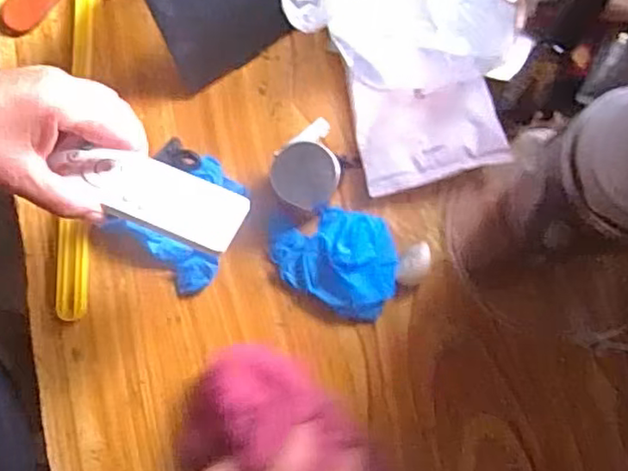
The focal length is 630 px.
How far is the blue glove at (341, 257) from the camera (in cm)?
46.6
